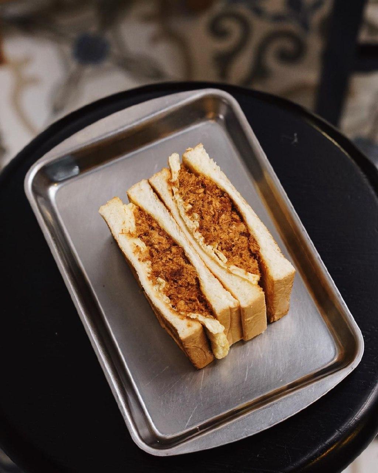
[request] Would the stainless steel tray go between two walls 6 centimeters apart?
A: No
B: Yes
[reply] A
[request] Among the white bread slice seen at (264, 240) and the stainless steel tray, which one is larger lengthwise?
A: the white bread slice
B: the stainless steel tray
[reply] B
